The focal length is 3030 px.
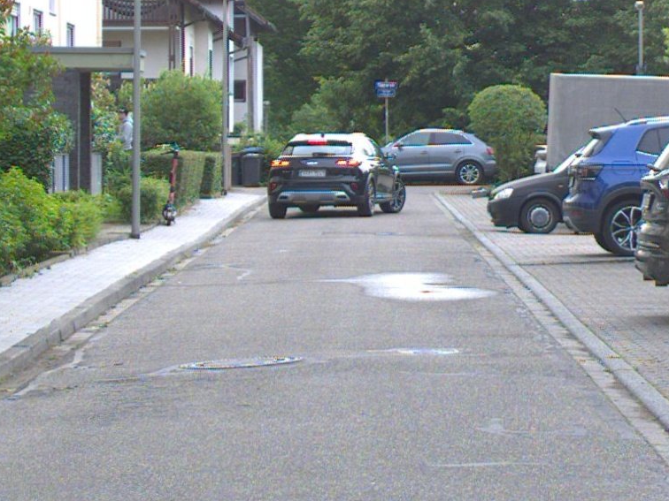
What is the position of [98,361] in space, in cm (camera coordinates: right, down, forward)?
(-157, 74, 2026)

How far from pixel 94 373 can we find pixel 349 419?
400cm

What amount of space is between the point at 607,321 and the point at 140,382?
6136 mm

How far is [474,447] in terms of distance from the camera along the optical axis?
1412 centimetres

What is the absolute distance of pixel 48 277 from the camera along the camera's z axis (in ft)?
93.1

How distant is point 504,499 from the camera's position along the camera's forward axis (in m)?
12.1

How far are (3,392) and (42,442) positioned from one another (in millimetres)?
3187

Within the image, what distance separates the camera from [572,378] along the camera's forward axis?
1818 centimetres

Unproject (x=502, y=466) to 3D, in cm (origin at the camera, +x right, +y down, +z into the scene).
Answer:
(74, 95, 1347)

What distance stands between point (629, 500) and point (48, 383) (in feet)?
23.4

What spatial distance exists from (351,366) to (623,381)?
175 cm

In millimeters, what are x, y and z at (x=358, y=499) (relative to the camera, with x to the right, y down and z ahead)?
(99, 991, 12145)

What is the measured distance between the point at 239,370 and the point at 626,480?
6097 mm

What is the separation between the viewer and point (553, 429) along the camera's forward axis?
49.1ft

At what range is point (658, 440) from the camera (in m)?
14.6

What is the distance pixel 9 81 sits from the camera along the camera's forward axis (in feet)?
91.6

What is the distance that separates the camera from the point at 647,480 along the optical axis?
42.3 feet

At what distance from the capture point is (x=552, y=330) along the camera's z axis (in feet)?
72.7
